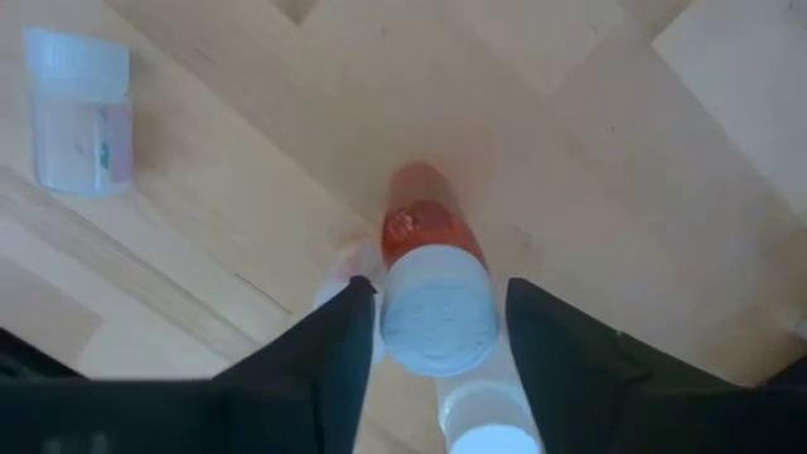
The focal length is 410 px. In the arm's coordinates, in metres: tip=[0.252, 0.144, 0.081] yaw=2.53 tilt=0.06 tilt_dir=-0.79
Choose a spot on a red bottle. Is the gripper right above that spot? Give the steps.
Red bottle: at (429, 270)
Spot straight below the gripper: (442, 297)
Error right in the picture ~ -0.004 m
Error up in the picture ~ 0.006 m
Picture right, in the arm's axes = (cos(yaw), sin(yaw)) = (cos(2.53), sin(2.53)) = (-0.819, 0.574)
Picture up, in the arm's axes = (-sin(yaw), cos(yaw)) = (-0.574, -0.819)
Move = error right * picture right + error up * picture up = -0.004 * (-0.819, 0.574) + 0.006 * (-0.574, -0.819) = (0.000, -0.007) m
Target = tip + move = (0.252, 0.144) + (0.000, -0.007) = (0.252, 0.137) m
Length of the move = sqrt(0.000**2 + (-0.007)**2) = 0.007 m
Lined up (within 0.02 m)? 0.007 < 0.02, so yes
